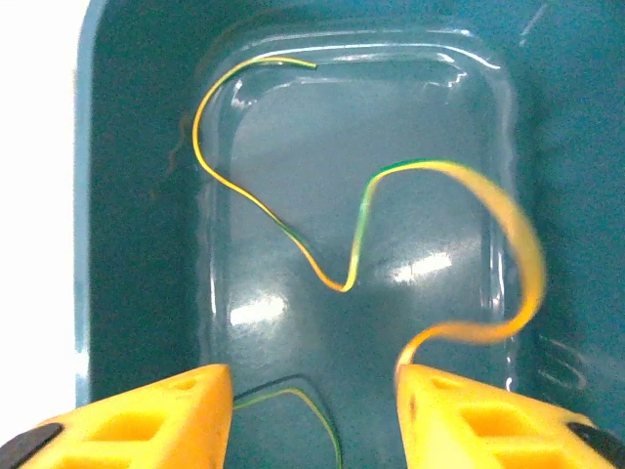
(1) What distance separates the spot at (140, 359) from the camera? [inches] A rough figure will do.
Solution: roughly 5 inches
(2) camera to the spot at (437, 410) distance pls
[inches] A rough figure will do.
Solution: roughly 3 inches
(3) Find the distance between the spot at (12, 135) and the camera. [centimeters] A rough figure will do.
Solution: roughly 19 centimeters
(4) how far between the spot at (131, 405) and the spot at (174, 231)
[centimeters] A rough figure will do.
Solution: roughly 10 centimeters
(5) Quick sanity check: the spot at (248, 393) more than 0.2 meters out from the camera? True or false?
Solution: false
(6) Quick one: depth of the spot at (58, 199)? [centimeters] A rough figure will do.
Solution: roughly 18 centimeters
